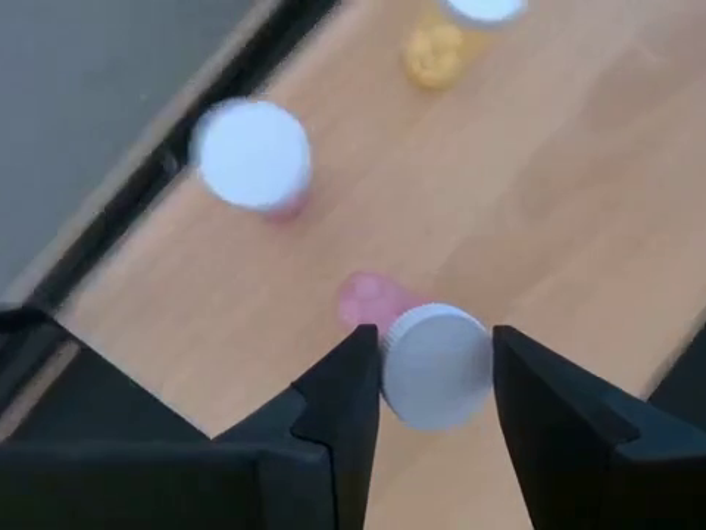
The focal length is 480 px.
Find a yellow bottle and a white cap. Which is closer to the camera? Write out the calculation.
Yellow bottle: at (453, 49), depth ≈ 16.6 cm
White cap: at (437, 343), depth ≈ 9.8 cm
Comparison: 9.8 < 16.6
Closer to the camera: white cap
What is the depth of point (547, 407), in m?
0.074
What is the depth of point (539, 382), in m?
0.077
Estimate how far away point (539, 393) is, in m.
0.077
